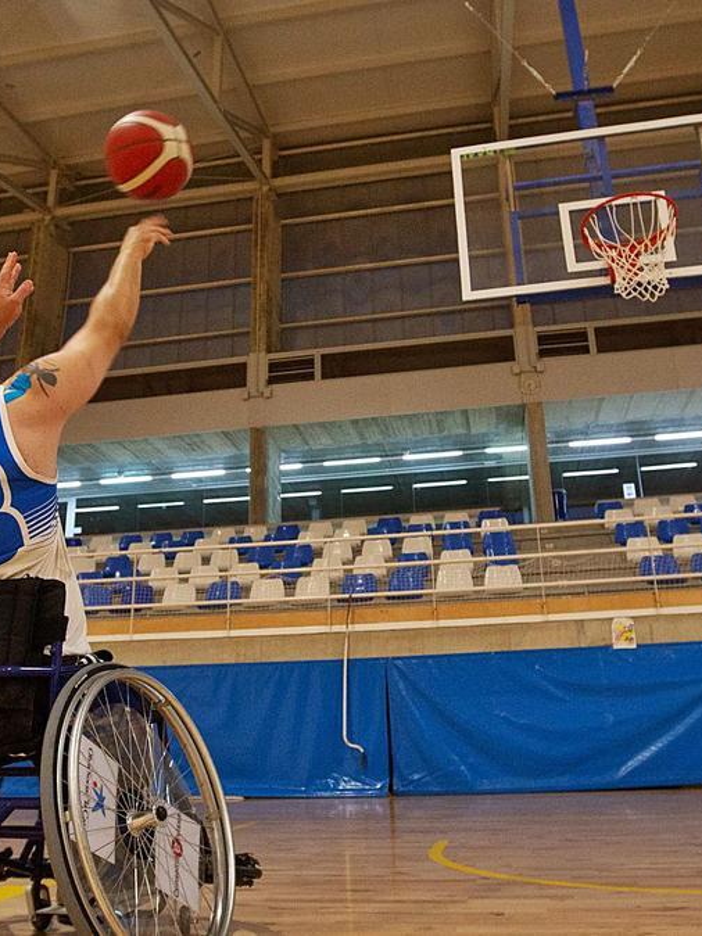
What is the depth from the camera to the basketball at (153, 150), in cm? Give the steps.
Opposite edges: (103, 155), (193, 155)
Actual size across the view ≈ 25.3 cm
Apparent size = 193 − 103 = 90 px
Focal length ≈ 810 px
Depth = focal length × actual size ÷ apparent size = 810 × 25.3 ÷ 90 = 227.7 cm
